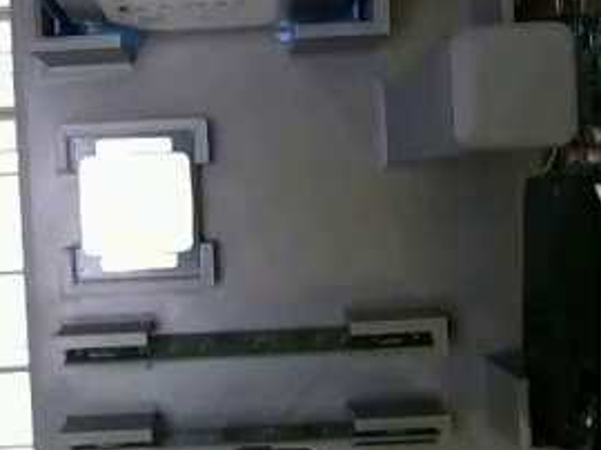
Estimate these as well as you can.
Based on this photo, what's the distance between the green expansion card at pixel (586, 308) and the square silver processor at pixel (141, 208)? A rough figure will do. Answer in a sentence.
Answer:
It comes to 16 cm.
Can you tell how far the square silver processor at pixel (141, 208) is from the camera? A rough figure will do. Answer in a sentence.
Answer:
I'd estimate 32 cm.
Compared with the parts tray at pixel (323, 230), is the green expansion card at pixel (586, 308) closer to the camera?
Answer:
Yes
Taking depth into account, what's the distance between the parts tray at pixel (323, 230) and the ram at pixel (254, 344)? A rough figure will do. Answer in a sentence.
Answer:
The distance is about 5 cm.
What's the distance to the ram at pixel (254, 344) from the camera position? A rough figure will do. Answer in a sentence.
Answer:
That's 34 cm.
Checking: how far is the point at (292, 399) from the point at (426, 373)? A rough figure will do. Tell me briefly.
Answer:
Approximately 5 cm.
